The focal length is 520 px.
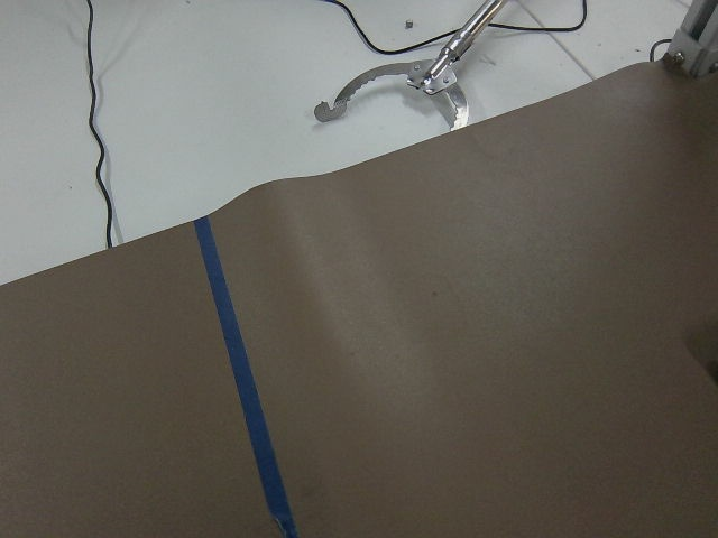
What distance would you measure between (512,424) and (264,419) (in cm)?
13.1

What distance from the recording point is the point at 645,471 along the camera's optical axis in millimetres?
252

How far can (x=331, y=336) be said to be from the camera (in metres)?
0.303

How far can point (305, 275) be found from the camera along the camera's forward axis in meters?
0.326

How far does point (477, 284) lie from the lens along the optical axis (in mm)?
313

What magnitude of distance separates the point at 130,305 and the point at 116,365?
4.0 cm

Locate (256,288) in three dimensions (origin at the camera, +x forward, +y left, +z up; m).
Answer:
(0.324, 0.064, -0.010)

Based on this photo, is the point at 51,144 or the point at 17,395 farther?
the point at 51,144

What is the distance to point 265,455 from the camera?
0.272m

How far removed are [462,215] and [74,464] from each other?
267 mm

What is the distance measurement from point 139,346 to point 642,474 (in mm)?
279

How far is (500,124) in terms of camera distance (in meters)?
0.378

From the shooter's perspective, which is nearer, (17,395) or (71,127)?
(17,395)

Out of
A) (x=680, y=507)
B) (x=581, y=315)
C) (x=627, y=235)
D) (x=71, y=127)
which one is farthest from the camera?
(x=71, y=127)

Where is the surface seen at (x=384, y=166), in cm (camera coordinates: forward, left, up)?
(36.7, -1.7, 7.4)

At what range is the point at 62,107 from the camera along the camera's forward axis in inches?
23.15

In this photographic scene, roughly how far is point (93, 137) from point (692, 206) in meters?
0.556

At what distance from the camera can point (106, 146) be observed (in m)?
0.550

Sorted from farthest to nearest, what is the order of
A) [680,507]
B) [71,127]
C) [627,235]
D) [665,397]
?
1. [71,127]
2. [627,235]
3. [665,397]
4. [680,507]

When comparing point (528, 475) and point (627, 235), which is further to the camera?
point (627, 235)

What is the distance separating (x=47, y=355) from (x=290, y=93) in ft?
1.221

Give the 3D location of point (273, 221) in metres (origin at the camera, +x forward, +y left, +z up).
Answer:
(0.347, 0.057, 0.034)

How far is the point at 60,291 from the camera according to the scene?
1.101 feet
